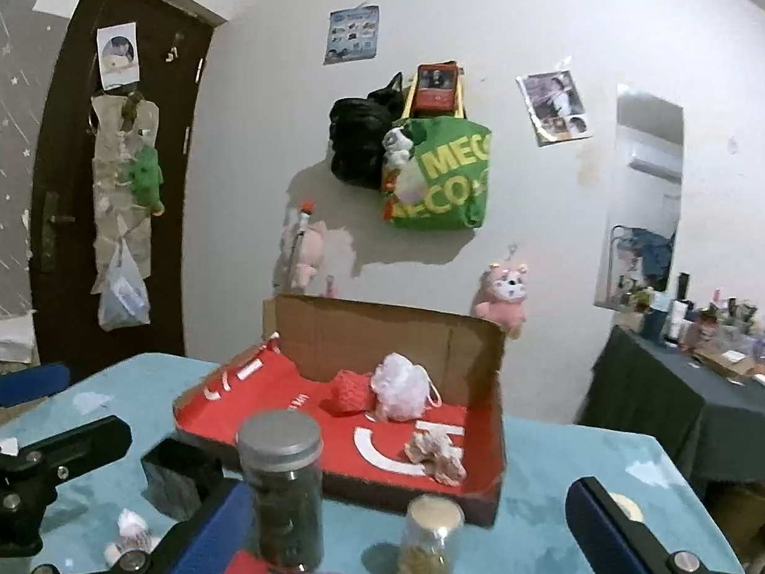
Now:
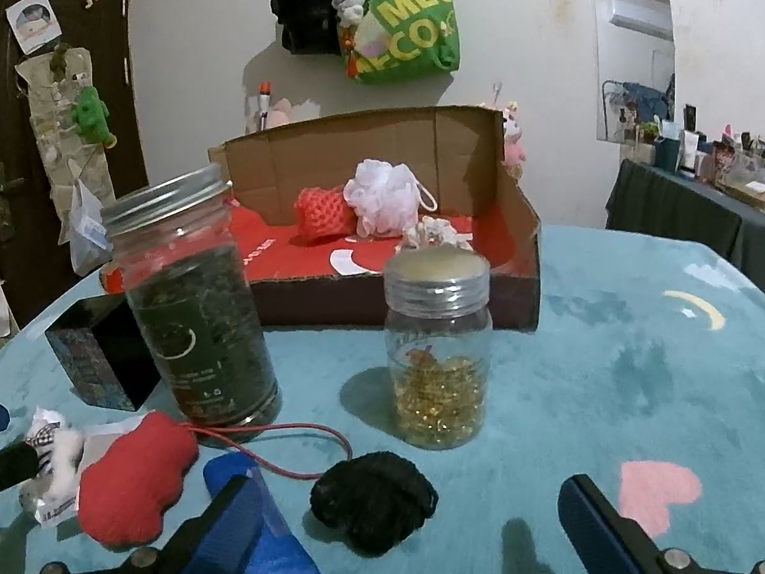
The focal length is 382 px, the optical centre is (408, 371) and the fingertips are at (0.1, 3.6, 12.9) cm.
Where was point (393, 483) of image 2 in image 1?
out of view
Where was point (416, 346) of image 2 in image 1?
[415, 545]
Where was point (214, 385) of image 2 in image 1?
[294, 548]
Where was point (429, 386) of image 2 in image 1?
[420, 567]
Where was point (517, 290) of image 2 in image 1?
[484, 506]
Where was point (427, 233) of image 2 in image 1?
[430, 442]
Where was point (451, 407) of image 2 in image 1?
out of view
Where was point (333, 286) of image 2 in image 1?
[365, 487]
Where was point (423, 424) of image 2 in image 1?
out of view
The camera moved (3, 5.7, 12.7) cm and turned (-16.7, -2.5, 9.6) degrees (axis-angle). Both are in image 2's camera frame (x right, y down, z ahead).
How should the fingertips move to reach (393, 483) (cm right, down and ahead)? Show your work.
Match in image 1: out of view, so can't triangulate
Depth by eye ≈ 12.1 cm
Right of the camera ≈ -0.5 cm
Down from the camera ≈ 3.7 cm
From the fingertips = (right, down, depth) - fingertips = (-0.5, 3.7, 12.1) - (0.1, 3.6, 12.9) = (-0.6, 0.1, -0.8) cm
Between the fingers? yes
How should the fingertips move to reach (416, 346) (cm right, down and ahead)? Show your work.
Match in image 1: (415, 545)
Lens distortion: too large to triangulate
Depth by eye ≈ 14.1 cm
Right of the camera = (x - centre x) * depth / focal length = (416 - 408) * 14.1 / 382 = 0.3 cm
Down from the camera = (y - centre y) * depth / focal length = (346 - 371) * 14.1 / 382 = -0.9 cm
From the fingertips = (right, down, depth) - fingertips = (0.3, -0.9, 14.1) - (0.1, 3.6, 12.9) = (0.2, -4.5, 1.2) cm
Between the fingers? no
